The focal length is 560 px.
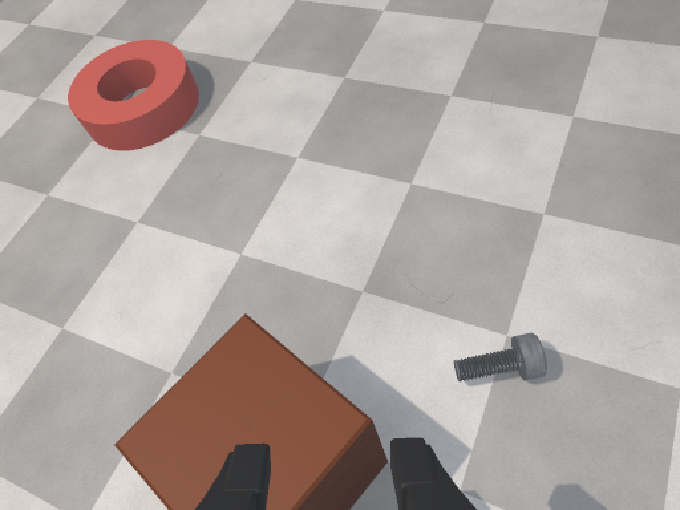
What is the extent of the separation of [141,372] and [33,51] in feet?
0.81

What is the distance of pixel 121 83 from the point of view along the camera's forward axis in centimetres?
30.8

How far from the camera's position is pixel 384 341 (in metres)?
0.21

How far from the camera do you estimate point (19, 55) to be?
1.161 feet

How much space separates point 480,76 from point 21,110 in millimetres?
256

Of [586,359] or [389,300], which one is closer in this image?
[586,359]

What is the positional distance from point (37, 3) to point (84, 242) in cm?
22.4

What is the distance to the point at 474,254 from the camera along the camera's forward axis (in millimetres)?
226

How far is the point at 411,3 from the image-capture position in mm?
319

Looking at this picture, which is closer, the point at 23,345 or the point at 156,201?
the point at 23,345

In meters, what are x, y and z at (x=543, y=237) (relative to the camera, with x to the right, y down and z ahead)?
(0.082, -0.007, 0.225)

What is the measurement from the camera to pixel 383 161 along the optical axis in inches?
10.22

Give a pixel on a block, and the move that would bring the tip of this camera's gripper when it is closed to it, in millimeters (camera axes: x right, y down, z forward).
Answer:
(255, 409), offset (-21, 0, 35)

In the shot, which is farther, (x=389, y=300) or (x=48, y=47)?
(x=48, y=47)

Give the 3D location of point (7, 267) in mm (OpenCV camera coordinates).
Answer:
(-154, 6, 261)

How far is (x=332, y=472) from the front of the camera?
14.4 cm

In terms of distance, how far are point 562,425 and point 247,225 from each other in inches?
5.90

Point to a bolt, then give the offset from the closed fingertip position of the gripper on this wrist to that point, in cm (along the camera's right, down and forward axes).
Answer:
(508,360), offset (5.9, -0.6, 7.3)

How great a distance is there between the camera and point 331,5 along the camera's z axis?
0.33 metres
